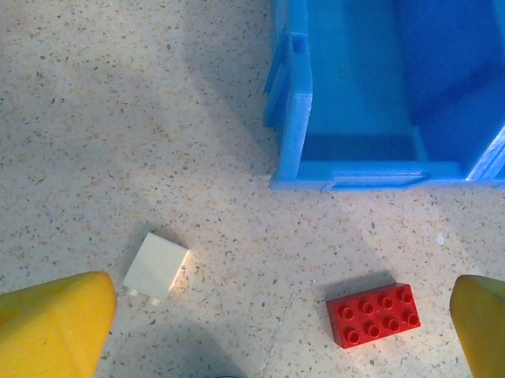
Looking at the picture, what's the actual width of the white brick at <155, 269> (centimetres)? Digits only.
3.2
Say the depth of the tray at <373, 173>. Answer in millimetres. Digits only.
243
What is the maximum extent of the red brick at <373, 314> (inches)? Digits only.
2.6
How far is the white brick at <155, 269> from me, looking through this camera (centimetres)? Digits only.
23.5
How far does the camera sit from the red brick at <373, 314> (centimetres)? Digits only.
24.9
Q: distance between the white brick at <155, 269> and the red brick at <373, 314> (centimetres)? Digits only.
16.0
